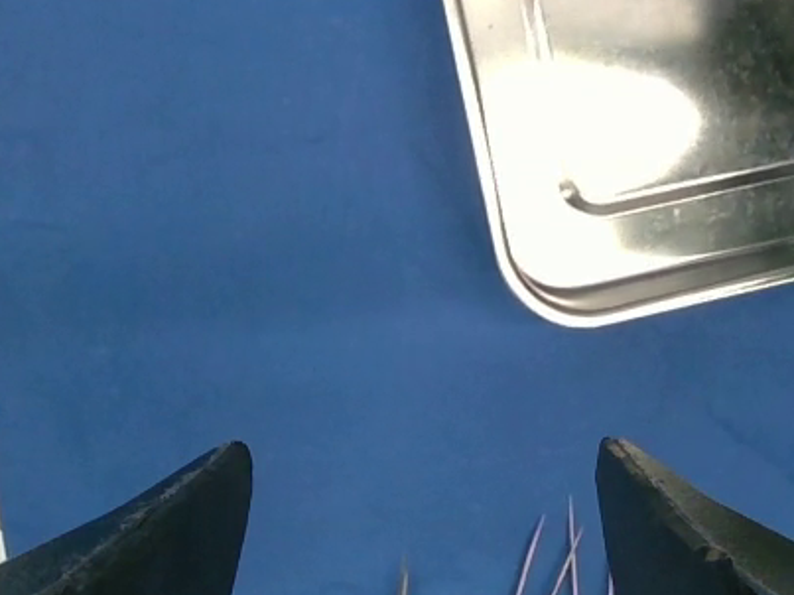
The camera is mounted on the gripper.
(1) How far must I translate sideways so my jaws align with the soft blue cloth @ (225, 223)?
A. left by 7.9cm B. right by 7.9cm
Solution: A
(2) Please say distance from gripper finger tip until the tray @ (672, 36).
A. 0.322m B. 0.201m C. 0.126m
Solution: B
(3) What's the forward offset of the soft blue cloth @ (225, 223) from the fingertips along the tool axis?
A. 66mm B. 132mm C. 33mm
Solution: B
